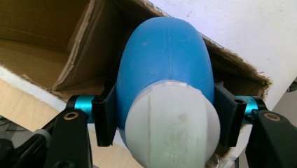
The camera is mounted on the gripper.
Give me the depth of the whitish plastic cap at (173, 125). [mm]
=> 56 mm
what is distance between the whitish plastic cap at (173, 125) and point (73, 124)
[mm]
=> 43 mm
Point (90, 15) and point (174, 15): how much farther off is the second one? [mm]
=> 148 mm
